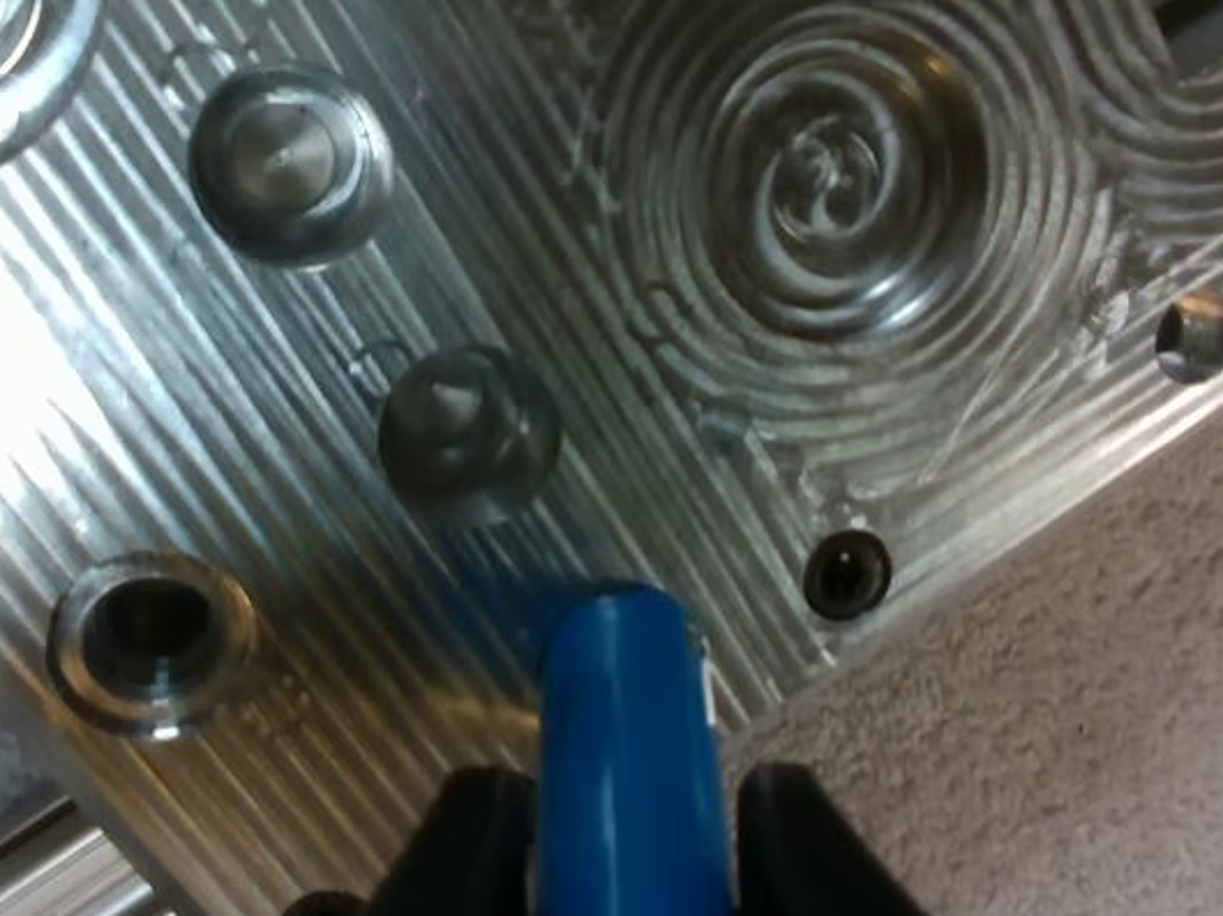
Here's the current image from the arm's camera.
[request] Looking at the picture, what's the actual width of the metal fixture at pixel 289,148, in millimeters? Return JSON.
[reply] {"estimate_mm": 18}
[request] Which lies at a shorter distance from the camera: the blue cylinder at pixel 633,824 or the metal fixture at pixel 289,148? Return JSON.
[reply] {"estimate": "blue cylinder"}
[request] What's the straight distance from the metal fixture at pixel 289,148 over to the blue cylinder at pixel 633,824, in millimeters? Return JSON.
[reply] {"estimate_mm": 67}
